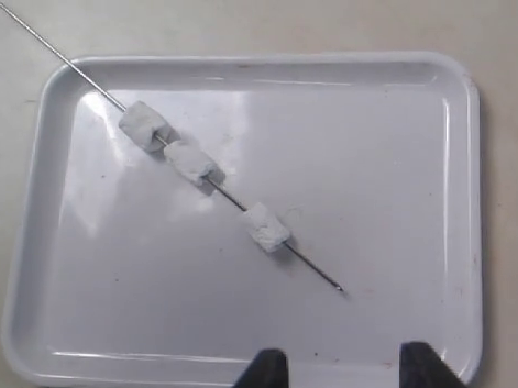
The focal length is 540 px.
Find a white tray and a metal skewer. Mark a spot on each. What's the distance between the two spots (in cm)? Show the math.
White tray: pixel (143, 290), depth ≈ 30.9 cm
Metal skewer: pixel (101, 90), depth ≈ 33.5 cm
Gap in the image plane ≈ 12.5 cm
Depth gap = 33.5 - 30.9 = 2.6 cm
Distance = √(gap in the image plane² + depth gap²) = √(12.5² + 2.6²) = 12.8 cm
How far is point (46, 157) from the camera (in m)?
0.327
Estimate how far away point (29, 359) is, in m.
0.303
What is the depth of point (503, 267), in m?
0.296
